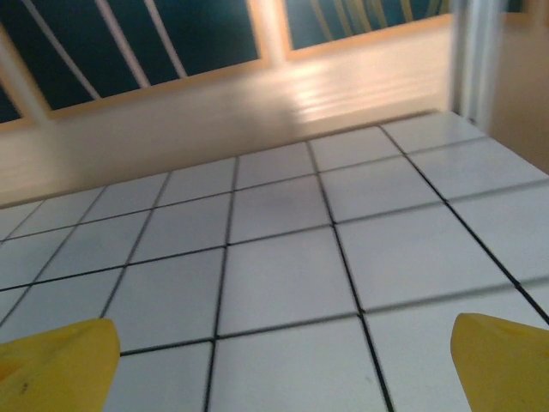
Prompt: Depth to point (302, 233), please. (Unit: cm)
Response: 30.4 cm

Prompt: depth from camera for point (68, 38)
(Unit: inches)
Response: 17.0 in

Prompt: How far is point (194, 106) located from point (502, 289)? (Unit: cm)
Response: 42.2 cm

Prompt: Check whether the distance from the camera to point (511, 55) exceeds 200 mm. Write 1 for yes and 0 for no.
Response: 1

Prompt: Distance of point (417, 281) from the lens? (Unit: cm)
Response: 23.3 cm

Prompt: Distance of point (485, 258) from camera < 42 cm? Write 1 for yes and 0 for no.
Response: 1

